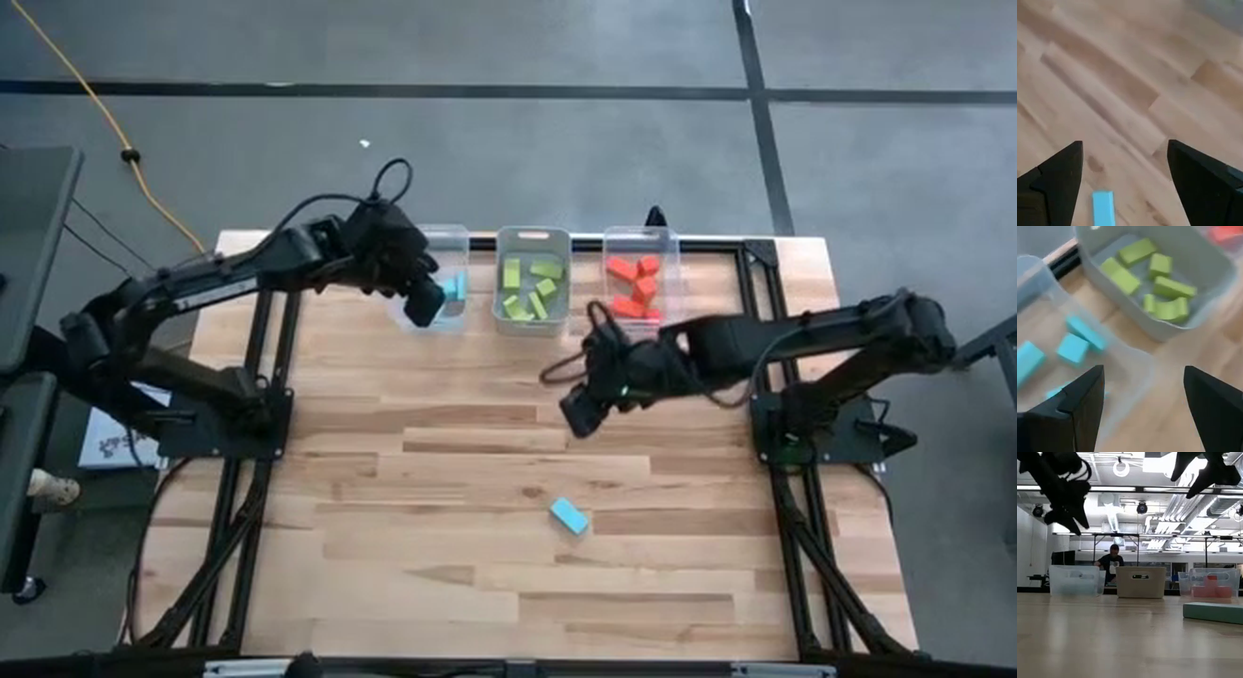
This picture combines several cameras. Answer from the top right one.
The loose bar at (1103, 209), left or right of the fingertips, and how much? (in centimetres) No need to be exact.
2 centimetres left
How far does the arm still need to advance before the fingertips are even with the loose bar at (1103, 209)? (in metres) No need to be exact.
0.14 metres
